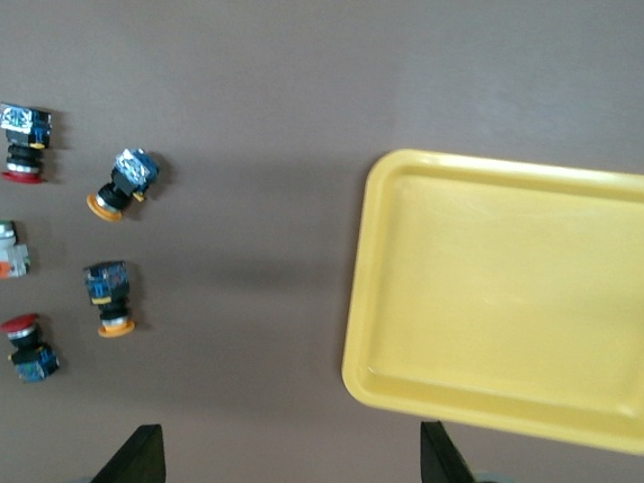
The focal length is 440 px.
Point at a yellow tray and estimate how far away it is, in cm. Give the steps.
Pixel: (515, 297)
Opposite edges: (507, 429), (536, 165)
Size in the image = √((536 − 507)² + (429 − 165)²) = 266 px
Actual size ≈ 26.2 cm
Distance from the camera = focal length × actual size ÷ size in the image = 440 × 26.2 ÷ 266 = 43.3 cm
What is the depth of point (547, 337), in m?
0.44
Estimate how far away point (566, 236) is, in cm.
40.9
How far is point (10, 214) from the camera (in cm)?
50.1
